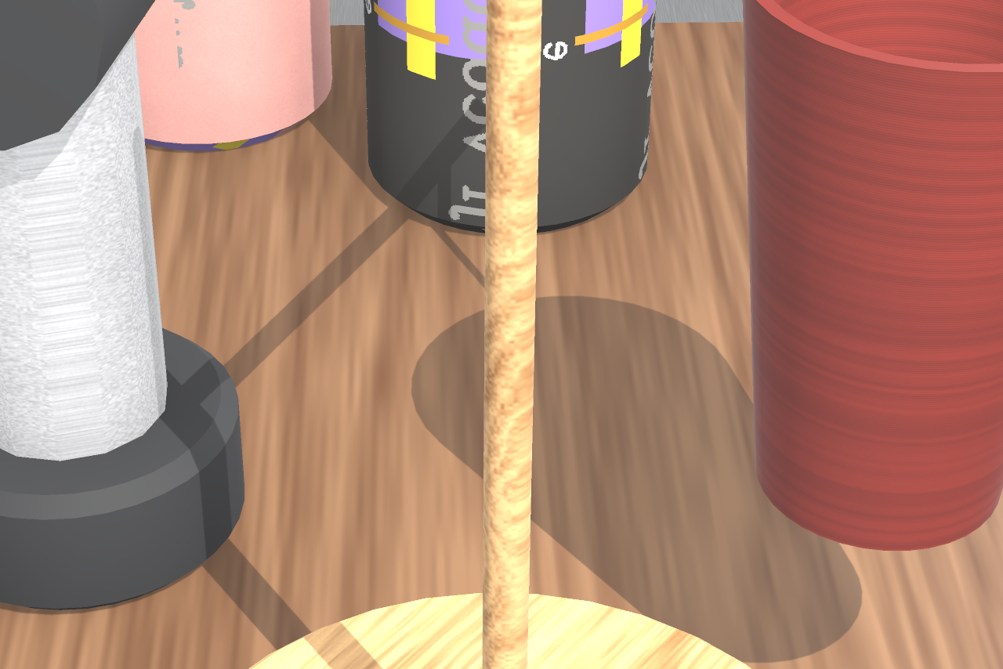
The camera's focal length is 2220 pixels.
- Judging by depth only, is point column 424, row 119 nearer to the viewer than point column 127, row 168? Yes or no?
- no
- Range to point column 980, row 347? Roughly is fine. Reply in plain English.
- 42cm.
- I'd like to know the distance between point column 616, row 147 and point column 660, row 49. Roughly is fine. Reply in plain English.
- It comes to 12cm.
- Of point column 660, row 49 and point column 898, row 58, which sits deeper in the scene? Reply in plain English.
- Point column 660, row 49 is further away.
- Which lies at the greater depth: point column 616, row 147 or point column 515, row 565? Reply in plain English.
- Point column 616, row 147, I'd say.
